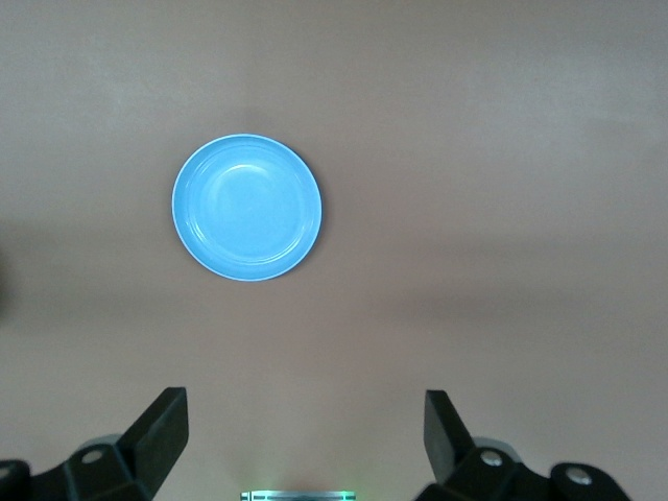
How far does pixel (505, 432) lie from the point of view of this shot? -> 66 cm.
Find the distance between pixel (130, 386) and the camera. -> 62 cm.
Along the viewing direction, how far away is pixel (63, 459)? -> 65 cm.
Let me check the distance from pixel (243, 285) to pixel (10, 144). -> 36 cm.
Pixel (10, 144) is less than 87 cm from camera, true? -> Yes.
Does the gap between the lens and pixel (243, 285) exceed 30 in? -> No.
